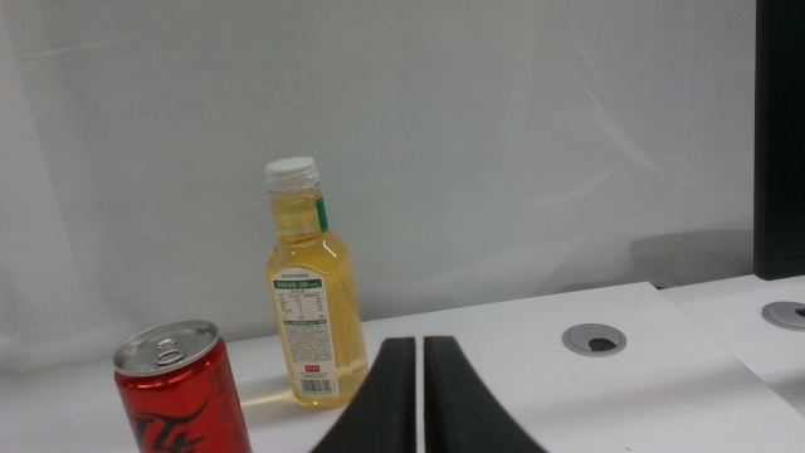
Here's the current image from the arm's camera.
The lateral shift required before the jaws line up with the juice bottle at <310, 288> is 8 cm left.
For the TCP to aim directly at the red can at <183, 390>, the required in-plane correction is 12 cm left and 12 cm down.
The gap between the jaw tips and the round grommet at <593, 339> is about 45 cm.
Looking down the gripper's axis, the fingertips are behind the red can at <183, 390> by 16 cm.
